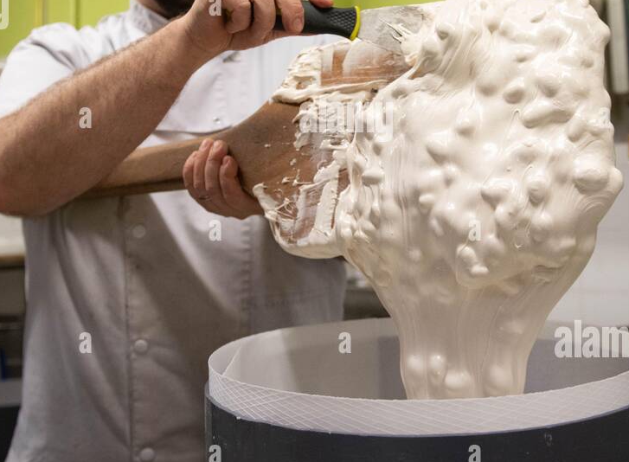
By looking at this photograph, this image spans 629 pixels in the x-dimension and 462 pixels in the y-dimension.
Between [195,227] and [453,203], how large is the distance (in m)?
0.59

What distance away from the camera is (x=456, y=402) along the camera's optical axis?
0.47 meters

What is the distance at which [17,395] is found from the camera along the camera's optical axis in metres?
2.35

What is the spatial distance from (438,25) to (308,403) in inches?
14.5

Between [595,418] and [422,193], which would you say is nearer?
[595,418]

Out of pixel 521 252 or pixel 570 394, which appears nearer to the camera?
pixel 570 394

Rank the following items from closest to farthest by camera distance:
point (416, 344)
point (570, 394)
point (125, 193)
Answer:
point (570, 394), point (416, 344), point (125, 193)

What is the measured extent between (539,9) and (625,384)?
0.35 metres

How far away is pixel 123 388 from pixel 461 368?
2.12 ft

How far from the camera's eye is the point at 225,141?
2.58 feet

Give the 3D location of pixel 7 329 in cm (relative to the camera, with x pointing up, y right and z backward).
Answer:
(-40, -127, -286)

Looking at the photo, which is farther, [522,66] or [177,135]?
[177,135]

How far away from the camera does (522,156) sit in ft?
1.93

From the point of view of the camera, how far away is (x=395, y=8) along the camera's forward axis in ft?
2.19

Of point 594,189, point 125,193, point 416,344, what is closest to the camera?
point 594,189

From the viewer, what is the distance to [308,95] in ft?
2.40

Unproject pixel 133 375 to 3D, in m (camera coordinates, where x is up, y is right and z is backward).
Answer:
(-0.23, -0.28, -1.09)

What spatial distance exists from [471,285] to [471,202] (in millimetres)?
81

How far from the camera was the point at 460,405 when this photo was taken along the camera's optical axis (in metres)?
0.48

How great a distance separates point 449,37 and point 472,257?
210 millimetres

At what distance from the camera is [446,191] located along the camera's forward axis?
2.00ft

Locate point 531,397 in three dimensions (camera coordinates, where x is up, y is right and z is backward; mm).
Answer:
(-117, 154, -474)

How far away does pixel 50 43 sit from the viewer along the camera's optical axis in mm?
1097
